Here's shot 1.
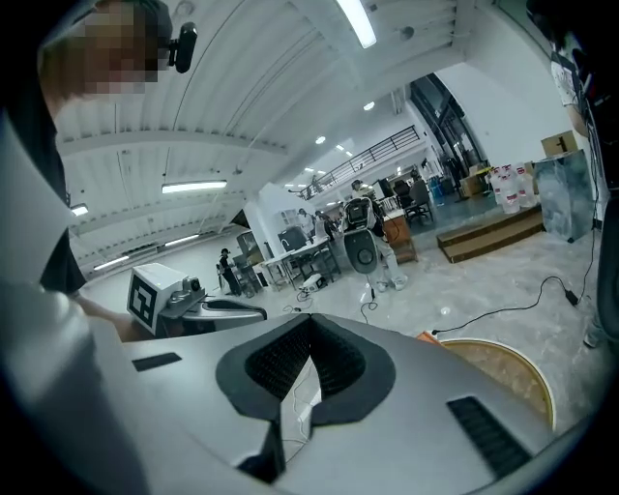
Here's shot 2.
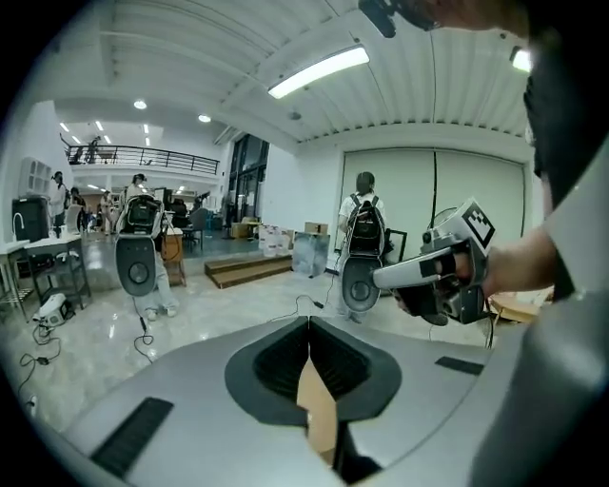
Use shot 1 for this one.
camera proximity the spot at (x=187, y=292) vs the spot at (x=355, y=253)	The spot at (x=187, y=292)
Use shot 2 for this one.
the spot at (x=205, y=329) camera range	3.4 feet
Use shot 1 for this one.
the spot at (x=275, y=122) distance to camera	6.6 feet
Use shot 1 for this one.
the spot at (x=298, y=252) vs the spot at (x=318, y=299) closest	The spot at (x=318, y=299)
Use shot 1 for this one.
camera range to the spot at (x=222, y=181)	8.2 feet
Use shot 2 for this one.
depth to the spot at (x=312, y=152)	9.9 feet
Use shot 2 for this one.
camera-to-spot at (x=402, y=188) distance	7.1 feet
